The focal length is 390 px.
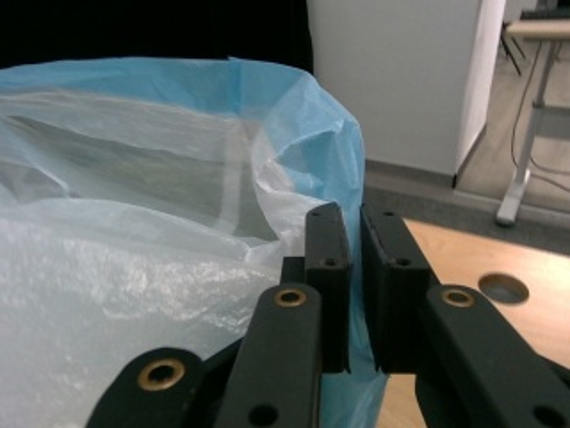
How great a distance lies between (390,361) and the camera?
0.07 metres

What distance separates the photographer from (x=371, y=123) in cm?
181.8

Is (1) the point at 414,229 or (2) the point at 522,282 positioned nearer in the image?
(2) the point at 522,282

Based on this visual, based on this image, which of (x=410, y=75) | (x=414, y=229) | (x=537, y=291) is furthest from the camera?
(x=410, y=75)

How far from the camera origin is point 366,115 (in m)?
1.81

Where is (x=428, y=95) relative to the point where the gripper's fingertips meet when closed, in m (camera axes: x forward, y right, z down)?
(1.501, 0.597, -0.514)

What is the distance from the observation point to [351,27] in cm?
164.7

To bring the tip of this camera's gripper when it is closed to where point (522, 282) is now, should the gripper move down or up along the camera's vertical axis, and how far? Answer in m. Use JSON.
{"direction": "down", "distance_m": 0.067}

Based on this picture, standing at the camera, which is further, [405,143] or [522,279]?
[405,143]

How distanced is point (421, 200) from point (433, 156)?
0.725 ft

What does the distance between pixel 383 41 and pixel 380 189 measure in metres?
0.65

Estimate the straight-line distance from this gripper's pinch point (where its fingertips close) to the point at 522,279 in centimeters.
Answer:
37.7

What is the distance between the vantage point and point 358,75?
5.685ft

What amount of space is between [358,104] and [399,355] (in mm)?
1838

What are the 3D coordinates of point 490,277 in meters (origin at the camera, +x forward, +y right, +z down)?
(0.405, 0.224, 0.069)

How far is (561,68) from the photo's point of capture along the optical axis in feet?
10.67

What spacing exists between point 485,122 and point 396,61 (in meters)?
0.96

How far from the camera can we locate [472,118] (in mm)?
1790

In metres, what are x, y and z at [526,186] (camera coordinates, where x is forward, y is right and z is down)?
(1.702, 1.116, -0.128)

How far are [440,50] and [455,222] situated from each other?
691 mm

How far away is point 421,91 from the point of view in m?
1.62

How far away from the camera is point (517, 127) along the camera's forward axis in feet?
7.41

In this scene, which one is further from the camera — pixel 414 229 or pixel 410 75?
pixel 410 75

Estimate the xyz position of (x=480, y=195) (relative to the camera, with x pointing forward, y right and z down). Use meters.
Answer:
(1.670, 0.875, -0.084)

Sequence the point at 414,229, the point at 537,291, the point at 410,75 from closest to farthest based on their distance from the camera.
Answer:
the point at 537,291 < the point at 414,229 < the point at 410,75

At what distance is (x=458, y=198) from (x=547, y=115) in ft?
1.58
